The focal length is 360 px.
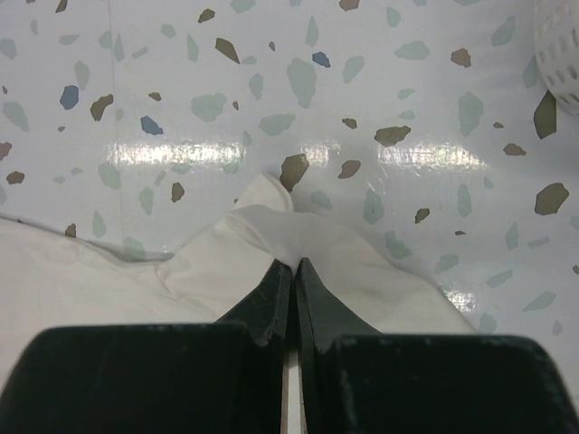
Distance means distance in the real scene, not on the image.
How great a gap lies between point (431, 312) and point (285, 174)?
0.117 meters

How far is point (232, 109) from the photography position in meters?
0.206

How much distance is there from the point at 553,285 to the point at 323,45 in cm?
18.4

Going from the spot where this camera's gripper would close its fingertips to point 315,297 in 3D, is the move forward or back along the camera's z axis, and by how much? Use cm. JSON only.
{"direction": "back", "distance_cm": 5.3}

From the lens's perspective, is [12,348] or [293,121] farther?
[12,348]

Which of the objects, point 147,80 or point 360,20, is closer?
point 360,20

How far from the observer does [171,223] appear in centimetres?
22.3

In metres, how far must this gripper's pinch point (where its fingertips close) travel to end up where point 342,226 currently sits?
0.066

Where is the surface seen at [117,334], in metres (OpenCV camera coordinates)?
(-0.017, 0.011, 0.033)

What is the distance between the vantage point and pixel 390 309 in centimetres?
21.0

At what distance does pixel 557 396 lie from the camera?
0.098ft

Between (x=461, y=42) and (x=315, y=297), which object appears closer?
(x=315, y=297)

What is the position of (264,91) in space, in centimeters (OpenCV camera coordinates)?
(-1.8, -7.4, 20.2)

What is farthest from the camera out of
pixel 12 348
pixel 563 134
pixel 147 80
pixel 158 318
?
pixel 12 348

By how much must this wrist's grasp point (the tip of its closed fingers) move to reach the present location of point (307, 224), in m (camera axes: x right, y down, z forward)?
(0.007, -0.017, 0.056)

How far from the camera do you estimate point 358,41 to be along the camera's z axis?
0.190 meters

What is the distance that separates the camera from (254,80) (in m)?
0.202

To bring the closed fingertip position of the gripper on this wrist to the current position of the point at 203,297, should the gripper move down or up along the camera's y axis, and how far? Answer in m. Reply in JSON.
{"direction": "down", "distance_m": 0.029}

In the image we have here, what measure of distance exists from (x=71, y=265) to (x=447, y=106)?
255 mm

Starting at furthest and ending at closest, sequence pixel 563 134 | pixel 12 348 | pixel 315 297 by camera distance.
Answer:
pixel 12 348, pixel 563 134, pixel 315 297

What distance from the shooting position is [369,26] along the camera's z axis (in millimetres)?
188

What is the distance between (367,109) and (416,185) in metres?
0.050

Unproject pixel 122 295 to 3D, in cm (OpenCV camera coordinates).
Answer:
(-11.5, 4.8, 23.4)

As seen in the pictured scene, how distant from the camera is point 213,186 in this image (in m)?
0.215

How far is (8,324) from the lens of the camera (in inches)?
10.03

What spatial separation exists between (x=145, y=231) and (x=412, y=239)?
0.541ft

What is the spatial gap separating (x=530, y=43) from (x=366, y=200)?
0.114 meters
